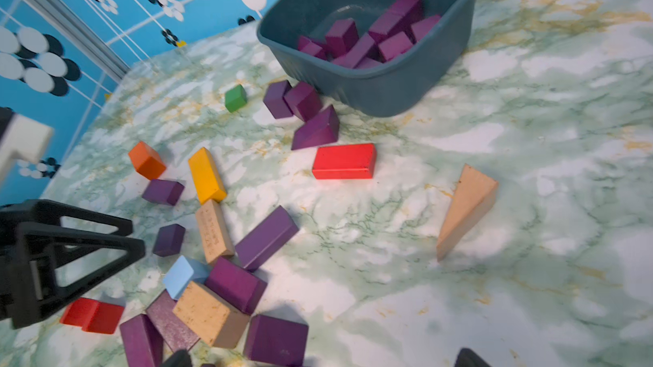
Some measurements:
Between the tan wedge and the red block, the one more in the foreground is the tan wedge.
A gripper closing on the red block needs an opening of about 3 centimetres.
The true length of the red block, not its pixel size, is 6 centimetres.
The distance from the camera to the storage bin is 24 centimetres.
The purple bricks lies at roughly 20 centimetres from the camera.
